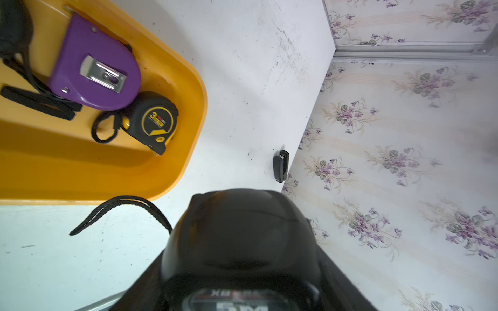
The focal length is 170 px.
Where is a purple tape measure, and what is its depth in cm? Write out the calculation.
Pixel: (94, 64)
Edge pixels: (87, 105), (111, 37)
Apparent span = √((111 - 87)² + (105 - 37)²) = 72 px
Actual span ≈ 6.7 cm
Depth = focal length × actual span / apparent span = 170 × 6.7 / 72 = 15.8 cm
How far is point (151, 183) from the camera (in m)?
0.233
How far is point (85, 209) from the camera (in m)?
0.225
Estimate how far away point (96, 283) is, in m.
0.265
